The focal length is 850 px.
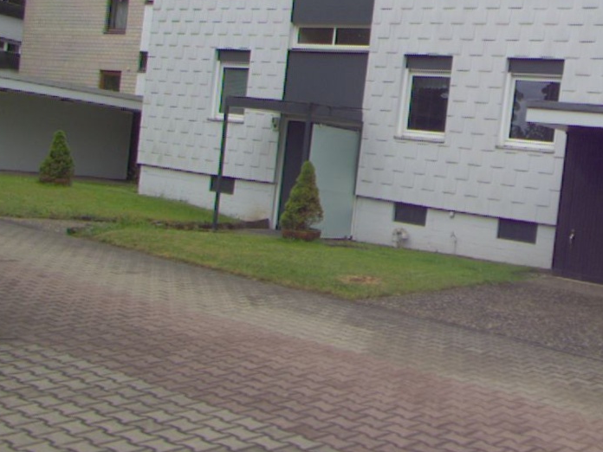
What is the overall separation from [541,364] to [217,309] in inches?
122

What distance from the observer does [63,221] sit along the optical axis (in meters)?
16.0

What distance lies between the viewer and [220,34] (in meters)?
20.3

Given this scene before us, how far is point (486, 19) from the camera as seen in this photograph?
15165 mm

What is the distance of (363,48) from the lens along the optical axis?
17.5 meters

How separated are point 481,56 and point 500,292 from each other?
5969 millimetres

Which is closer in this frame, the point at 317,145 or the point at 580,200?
the point at 580,200

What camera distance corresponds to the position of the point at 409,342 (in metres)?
7.40

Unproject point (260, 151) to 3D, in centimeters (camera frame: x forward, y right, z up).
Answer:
(1933, -81, 157)

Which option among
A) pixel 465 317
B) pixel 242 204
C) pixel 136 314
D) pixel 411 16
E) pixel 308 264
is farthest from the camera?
pixel 242 204

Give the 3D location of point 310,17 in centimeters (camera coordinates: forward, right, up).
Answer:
(1845, 24, 423)

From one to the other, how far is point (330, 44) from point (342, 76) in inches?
84.1

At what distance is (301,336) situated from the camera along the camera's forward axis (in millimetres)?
7405

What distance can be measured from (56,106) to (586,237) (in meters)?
20.6

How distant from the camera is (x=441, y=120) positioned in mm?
17926

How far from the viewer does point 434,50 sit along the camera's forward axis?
52.4ft

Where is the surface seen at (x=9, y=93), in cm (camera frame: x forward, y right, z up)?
(2667, -785, 360)

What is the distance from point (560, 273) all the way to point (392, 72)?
19.7 feet

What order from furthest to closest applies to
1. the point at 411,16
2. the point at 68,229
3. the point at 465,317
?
the point at 411,16, the point at 68,229, the point at 465,317

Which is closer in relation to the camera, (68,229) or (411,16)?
(68,229)

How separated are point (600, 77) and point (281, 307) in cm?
759

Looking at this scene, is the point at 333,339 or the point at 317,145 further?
the point at 317,145

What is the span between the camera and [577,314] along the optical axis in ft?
30.6
